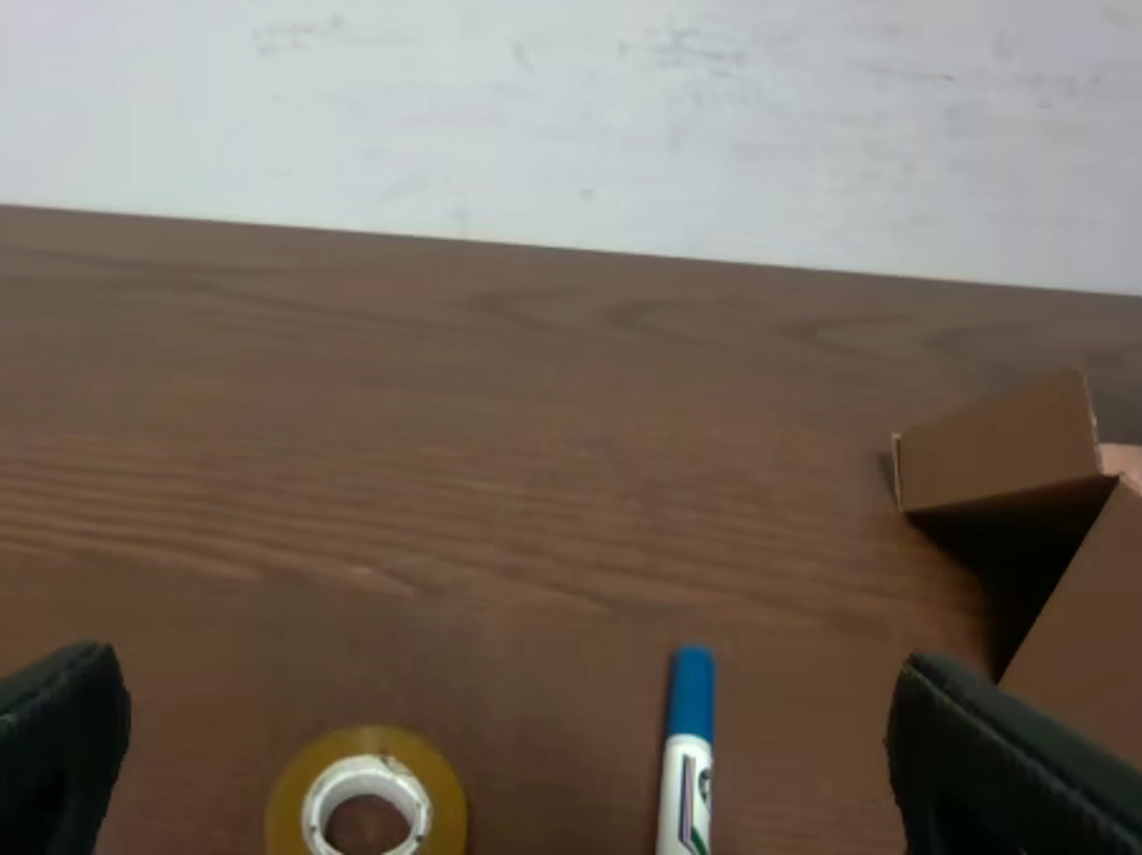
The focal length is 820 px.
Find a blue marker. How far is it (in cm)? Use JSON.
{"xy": [686, 750], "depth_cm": 25.0}
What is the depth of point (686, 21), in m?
0.507
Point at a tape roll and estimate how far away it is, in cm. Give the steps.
Location: (379, 762)
Edge pixels: (273, 790), (462, 790)
Size in pixels = 462 - 273 = 189 px
Actual size ≈ 5.4 cm
Distance = focal length × actual size / size in pixels = 820 × 5.4 / 189 = 23.4 cm
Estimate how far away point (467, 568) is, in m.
0.331
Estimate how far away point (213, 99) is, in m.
0.561
